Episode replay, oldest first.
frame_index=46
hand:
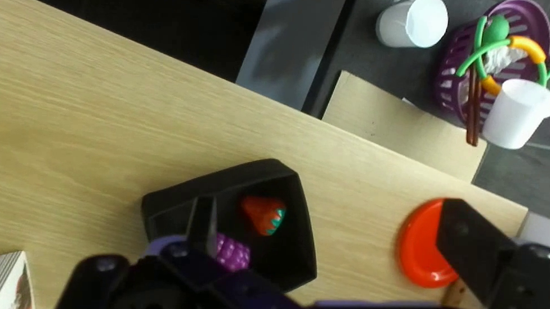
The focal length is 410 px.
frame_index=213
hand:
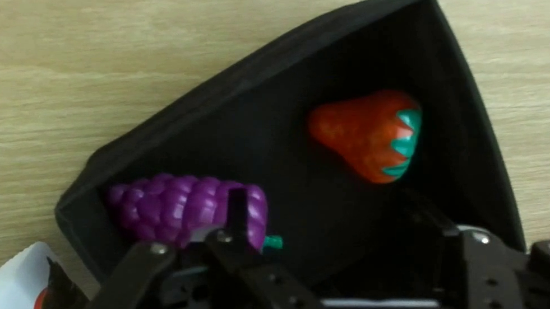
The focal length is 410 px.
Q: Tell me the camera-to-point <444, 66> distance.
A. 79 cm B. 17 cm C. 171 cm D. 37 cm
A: B
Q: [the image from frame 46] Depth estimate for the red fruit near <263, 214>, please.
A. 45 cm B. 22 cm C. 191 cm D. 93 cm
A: A
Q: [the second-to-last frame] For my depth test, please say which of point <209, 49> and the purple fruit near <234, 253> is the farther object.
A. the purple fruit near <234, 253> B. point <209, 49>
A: B
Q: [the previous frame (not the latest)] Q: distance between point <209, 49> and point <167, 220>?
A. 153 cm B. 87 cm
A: B
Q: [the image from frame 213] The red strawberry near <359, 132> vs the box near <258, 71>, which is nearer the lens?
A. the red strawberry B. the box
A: B
